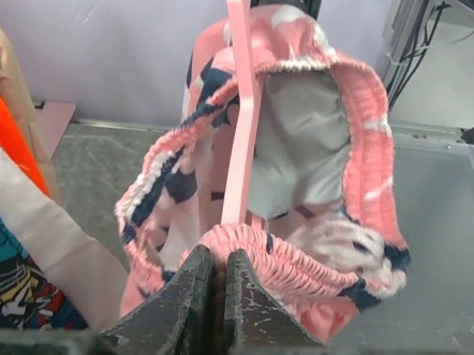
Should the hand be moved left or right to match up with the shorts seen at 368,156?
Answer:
Right.
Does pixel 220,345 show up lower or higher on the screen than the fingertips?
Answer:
Lower.
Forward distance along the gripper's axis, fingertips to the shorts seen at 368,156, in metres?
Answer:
0.089 metres.
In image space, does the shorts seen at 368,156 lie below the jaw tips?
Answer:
No.
